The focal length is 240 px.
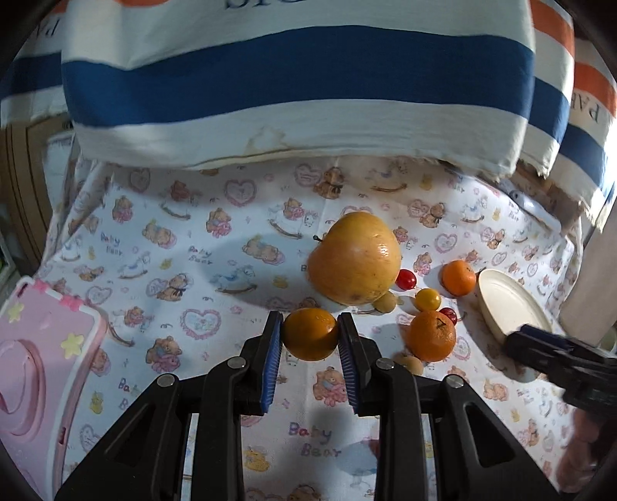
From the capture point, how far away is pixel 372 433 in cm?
13.2

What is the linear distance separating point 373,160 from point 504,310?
0.978 feet

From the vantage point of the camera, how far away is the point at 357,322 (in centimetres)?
21.7

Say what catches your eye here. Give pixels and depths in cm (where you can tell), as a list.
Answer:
- pink tray (35, 366)
- striped towel (301, 89): 13.7 cm

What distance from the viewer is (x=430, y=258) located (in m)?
0.291

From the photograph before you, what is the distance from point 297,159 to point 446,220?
0.631ft

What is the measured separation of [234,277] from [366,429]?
0.183 m

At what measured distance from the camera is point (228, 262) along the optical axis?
24.5cm

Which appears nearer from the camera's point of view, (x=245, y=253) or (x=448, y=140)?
(x=448, y=140)

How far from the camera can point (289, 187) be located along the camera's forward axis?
0.791 feet

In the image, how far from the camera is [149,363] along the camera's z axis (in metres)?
0.138

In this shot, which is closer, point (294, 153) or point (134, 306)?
point (294, 153)

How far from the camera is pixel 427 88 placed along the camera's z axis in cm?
12.2

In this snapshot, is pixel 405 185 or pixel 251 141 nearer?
pixel 251 141

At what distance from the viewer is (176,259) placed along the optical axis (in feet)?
0.769

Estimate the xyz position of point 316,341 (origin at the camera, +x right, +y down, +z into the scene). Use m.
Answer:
(0.004, 0.038, 0.102)

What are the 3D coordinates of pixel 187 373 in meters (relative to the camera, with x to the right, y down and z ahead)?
(-0.087, 0.085, 0.143)

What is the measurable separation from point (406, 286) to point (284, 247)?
150 millimetres
